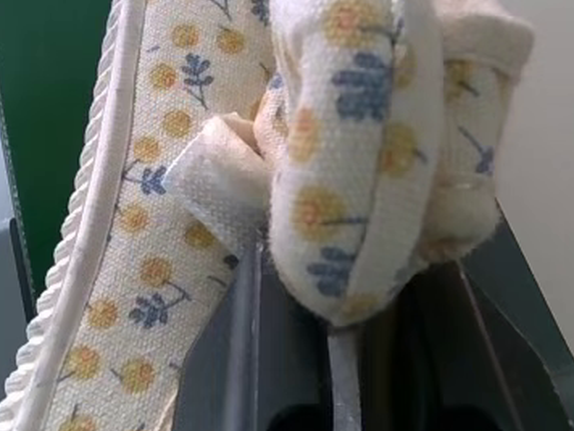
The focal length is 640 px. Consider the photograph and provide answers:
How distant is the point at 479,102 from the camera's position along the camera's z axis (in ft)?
0.23

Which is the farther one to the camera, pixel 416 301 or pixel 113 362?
pixel 113 362

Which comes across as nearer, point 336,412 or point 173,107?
point 336,412

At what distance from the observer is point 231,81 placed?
0.11 m

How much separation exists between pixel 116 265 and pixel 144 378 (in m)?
0.02

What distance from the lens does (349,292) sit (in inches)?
2.51

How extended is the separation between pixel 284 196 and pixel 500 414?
29mm

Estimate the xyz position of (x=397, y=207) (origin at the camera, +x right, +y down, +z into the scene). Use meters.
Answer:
(0.011, -0.001, 0.061)

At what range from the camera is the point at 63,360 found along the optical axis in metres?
0.09

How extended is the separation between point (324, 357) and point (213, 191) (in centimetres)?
3.6

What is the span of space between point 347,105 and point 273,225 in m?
0.01

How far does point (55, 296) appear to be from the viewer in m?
0.10

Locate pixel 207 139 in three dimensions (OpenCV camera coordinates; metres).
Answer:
(-0.012, -0.011, 0.094)

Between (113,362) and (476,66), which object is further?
(113,362)

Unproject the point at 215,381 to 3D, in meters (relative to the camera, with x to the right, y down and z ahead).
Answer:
(-0.007, 0.017, 0.064)

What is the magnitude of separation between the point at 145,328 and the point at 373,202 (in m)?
0.05

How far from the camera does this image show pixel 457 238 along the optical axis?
69 mm

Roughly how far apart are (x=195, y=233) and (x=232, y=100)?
26 millimetres

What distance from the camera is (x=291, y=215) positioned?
61 mm

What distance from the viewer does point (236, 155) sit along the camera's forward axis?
9.0 cm

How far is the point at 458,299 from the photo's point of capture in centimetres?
7.0
